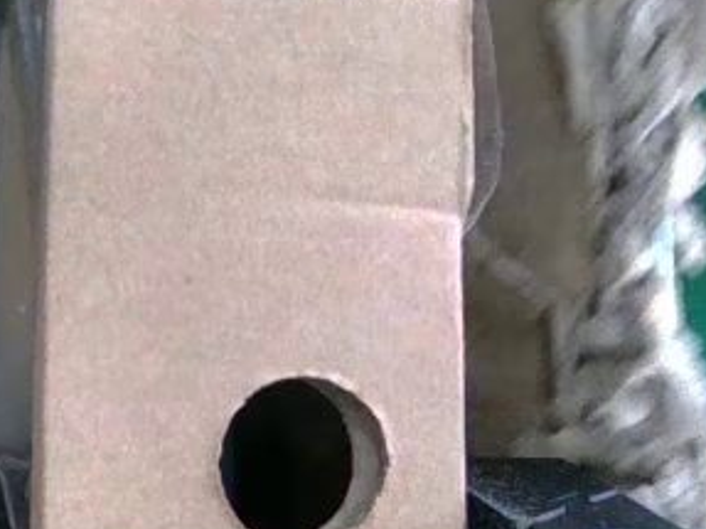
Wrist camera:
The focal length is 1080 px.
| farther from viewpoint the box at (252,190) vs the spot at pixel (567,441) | The spot at pixel (567,441) |
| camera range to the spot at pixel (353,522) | 124 millimetres |
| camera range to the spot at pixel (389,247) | 129 millimetres |
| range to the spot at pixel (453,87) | 135 millimetres |
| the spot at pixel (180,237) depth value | 119 millimetres |
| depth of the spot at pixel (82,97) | 117 millimetres |
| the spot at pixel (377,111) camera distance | 131 millimetres |
